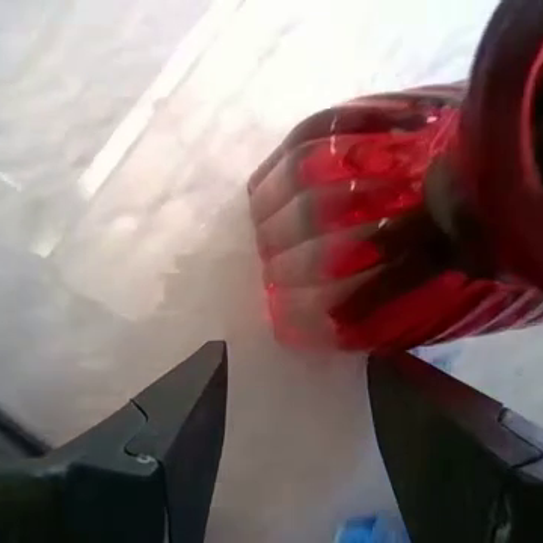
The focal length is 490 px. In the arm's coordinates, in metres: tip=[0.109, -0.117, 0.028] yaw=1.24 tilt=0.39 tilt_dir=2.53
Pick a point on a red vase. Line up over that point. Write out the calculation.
Red vase: pixel (385, 240)
Going straight down, the gripper lands at: (255, 341)
Gap right in the image ≈ 0.015 m
Gap up in the image ≈ 0.025 m
Image right, in the arm's axes = (cos(yaw), sin(yaw)) = (cos(1.24), sin(1.24)) = (0.325, 0.946)
Image up, in the arm's axes = (-sin(yaw), cos(yaw)) = (-0.946, 0.325)
Move = gap right × image right + gap up × image up = 0.015 × (0.325, 0.946) + 0.025 × (-0.946, 0.325) = (-0.019, 0.022) m
New position = tip + move = (0.109, -0.117) + (-0.019, 0.022) = (0.090, -0.095) m
Length of the move = √((-0.019)² + 0.022²) = 0.029 m
Lined up before the move (within 0.02 m)? 0.029 ≥ 0.02, so no
